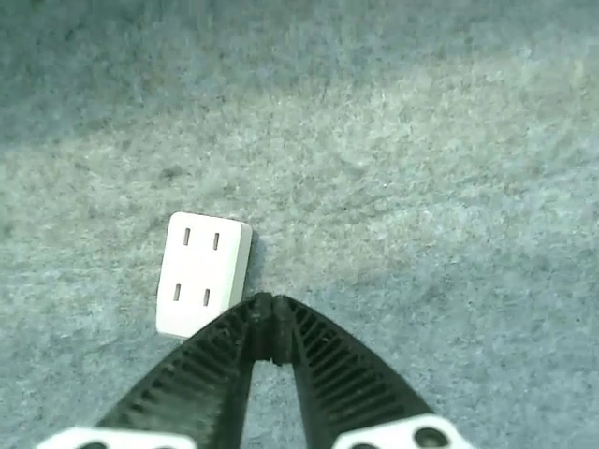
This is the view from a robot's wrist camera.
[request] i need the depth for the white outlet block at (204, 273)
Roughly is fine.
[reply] 16 centimetres.
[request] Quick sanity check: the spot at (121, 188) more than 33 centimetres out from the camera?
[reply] No.
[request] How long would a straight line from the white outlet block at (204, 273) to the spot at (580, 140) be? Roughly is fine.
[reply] 17 centimetres.
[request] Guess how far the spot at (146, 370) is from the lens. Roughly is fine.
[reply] 18 centimetres.
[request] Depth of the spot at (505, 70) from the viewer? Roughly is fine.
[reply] 19 centimetres.
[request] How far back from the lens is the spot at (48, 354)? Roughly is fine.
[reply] 18 centimetres.
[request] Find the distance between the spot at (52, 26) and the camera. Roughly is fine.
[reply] 19 centimetres.
